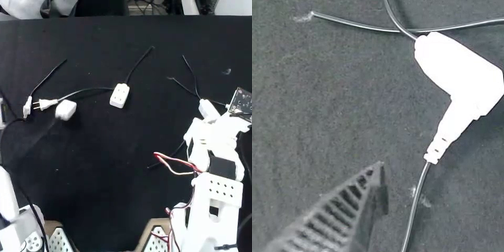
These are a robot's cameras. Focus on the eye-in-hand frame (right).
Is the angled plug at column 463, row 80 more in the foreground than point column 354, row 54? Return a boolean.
true
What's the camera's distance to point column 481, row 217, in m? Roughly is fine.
0.19 metres from the camera.
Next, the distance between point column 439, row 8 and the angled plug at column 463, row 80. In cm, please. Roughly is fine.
~7 centimetres
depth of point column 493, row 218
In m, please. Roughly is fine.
Roughly 0.19 metres.
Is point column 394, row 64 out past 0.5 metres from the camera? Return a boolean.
false
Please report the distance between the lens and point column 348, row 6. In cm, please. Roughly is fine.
The camera is 26 centimetres from point column 348, row 6.
